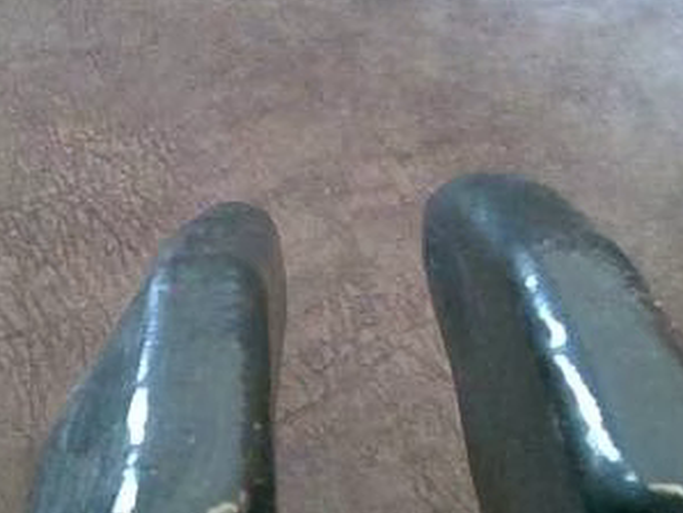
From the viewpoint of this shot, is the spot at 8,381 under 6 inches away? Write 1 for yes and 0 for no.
0
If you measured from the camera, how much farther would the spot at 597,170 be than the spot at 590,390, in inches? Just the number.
8.2
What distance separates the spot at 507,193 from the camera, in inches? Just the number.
3.4
